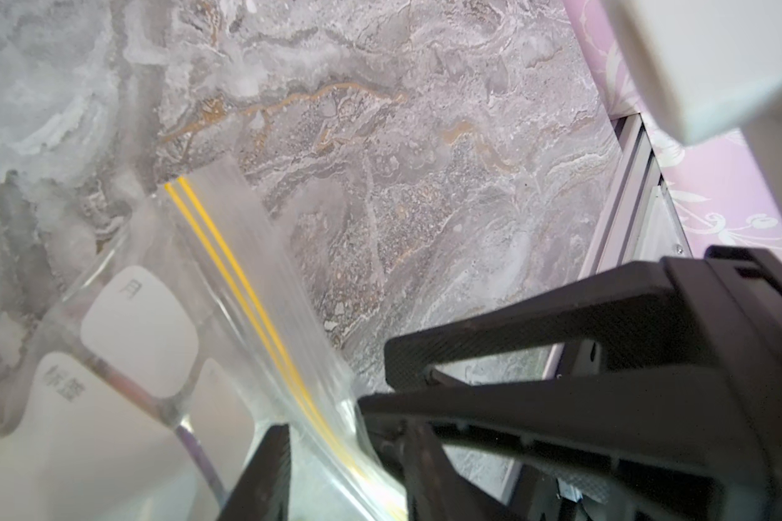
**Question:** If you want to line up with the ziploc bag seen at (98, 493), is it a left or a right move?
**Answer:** Left.

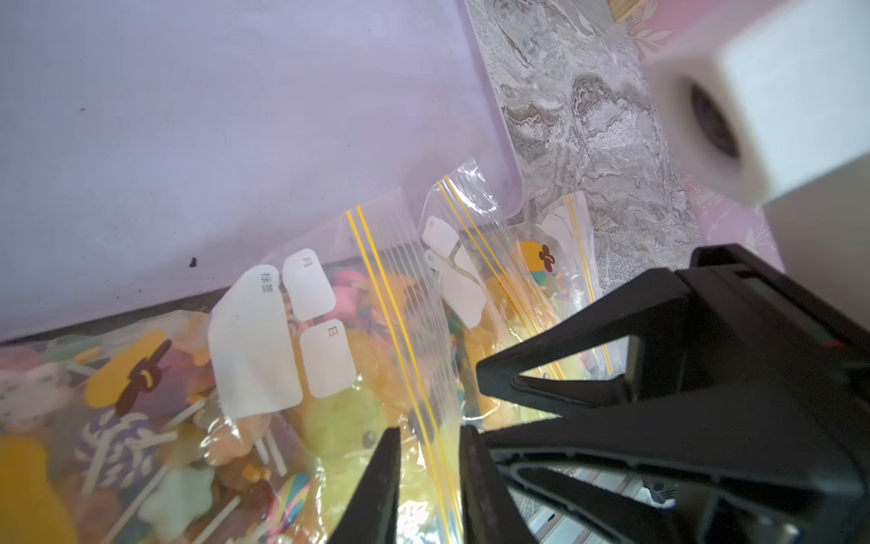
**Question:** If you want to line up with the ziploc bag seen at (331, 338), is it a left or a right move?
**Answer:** Left.

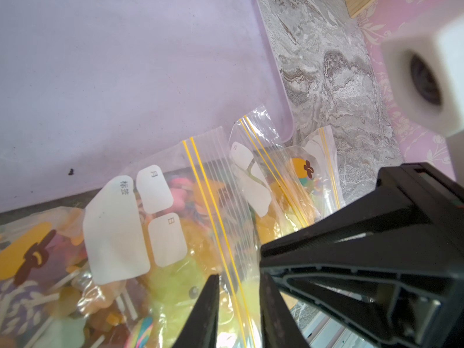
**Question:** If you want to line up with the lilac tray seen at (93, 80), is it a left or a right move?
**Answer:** Left.

